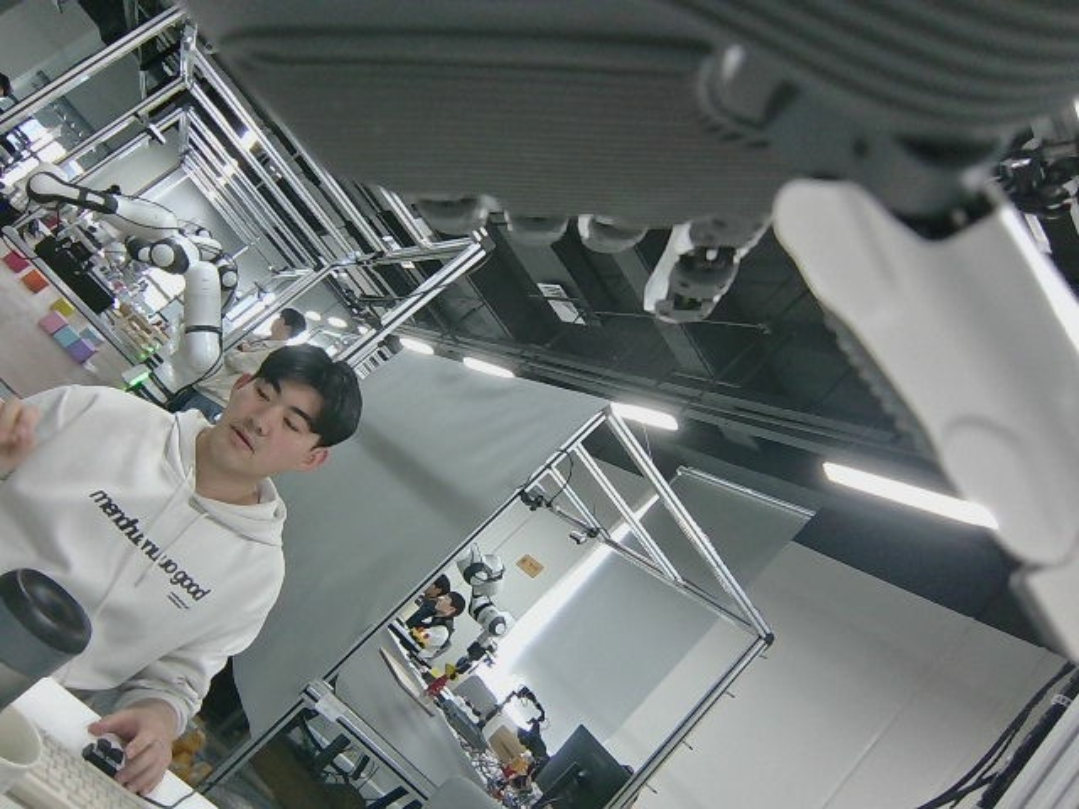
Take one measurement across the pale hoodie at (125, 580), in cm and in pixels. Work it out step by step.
True size: about 43.8 cm
Edges: (90, 688), (180, 414)
Size in pixels = sqrt((180 - 90)^2 + (688 - 414)^2) = 288 px
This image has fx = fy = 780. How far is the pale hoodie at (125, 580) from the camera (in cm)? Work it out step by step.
Distance = focal length * true size / size in pixels = 780 * 43.8 / 288 = 118.6 cm
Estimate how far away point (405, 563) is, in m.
2.39
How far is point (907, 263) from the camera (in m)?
0.08
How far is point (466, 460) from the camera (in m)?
2.70
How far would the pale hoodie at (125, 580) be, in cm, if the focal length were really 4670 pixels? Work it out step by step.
Distance = focal length * true size / size in pixels = 4670 * 43.8 / 288 = 710.2 cm
